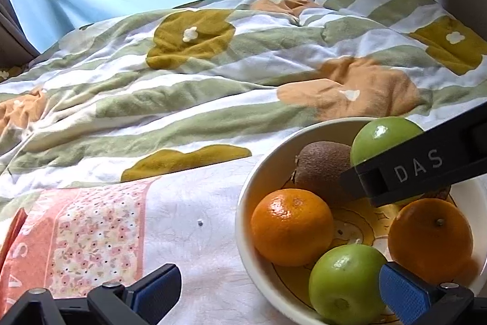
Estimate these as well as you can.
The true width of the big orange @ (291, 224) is 2.3 inches.
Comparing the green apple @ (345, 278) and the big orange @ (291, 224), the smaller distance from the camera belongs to the green apple.
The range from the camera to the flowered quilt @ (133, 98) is 28.4 inches.
